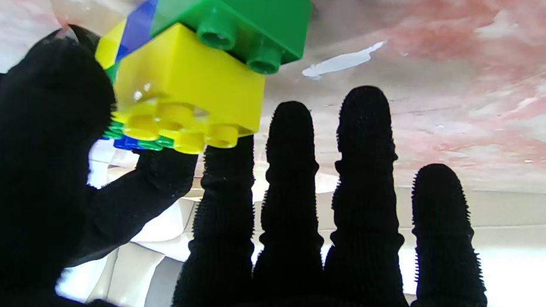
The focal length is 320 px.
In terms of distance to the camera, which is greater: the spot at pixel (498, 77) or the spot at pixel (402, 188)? Probably the spot at pixel (402, 188).
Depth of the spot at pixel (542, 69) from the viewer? About 12.0 cm.
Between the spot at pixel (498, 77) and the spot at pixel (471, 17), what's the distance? It comes to 4.7 cm.
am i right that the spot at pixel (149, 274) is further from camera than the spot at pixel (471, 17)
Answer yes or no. yes
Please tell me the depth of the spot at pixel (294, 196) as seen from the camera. 11.5 cm, roughly.
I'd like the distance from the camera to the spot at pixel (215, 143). Roughly 10.7 cm from the viewpoint.
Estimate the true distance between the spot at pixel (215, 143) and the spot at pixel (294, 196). Around 3.4 cm.
